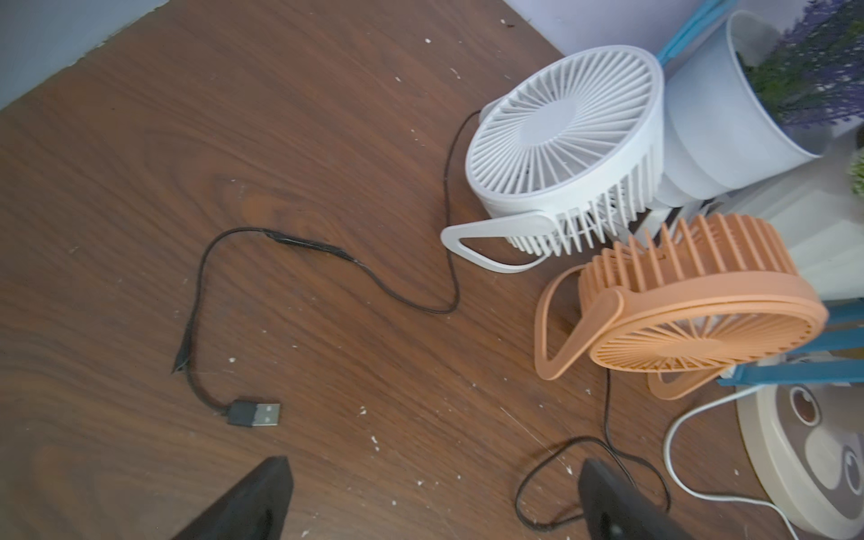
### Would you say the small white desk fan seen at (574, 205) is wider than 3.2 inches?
yes

